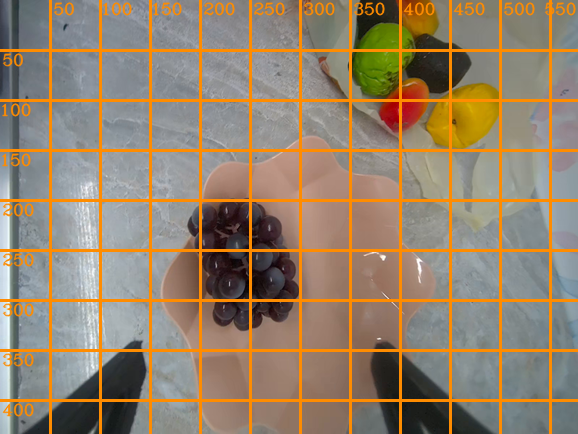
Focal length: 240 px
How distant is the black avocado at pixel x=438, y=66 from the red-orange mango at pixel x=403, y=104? Roughly 0.089 meters.
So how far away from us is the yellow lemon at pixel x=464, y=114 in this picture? Roughly 0.340 meters.
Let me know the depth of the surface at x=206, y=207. Roughly 0.175 meters.
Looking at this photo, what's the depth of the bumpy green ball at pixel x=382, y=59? Roughly 0.302 meters.
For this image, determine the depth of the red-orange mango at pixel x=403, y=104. Roughly 0.320 meters.
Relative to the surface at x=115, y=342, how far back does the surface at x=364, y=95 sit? Roughly 0.136 meters.
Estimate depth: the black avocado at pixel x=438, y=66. Roughly 0.353 meters.
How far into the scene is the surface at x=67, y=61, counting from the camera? Roughly 0.230 meters.
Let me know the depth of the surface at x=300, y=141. Roughly 0.237 meters.
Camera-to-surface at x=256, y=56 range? Roughly 0.309 meters.
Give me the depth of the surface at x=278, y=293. Roughly 0.190 meters.
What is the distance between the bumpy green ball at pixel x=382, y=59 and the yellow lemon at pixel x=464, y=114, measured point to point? Roughly 0.131 meters.
